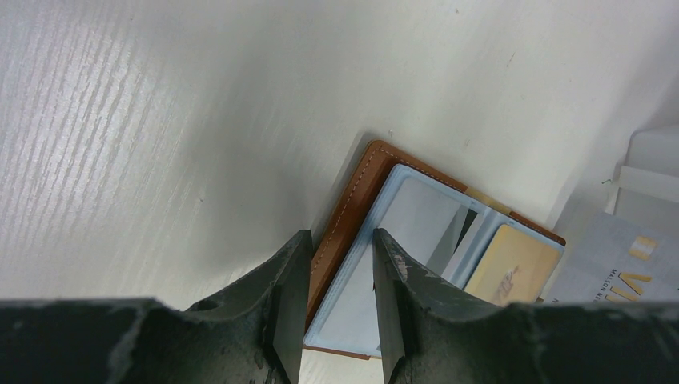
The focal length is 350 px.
The left-right offset of the brown card holder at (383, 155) with respect to the end effector is 1.8 centimetres to the right.
Looking down the gripper's axis, the fingertips are behind the brown card holder by 2.5 centimetres.
Along the tool axis, the gold card sits beyond the tool tip by 1.2 centimetres.
Compared with the fingertips, the gold card sits off to the side by 10.0 centimetres to the right.
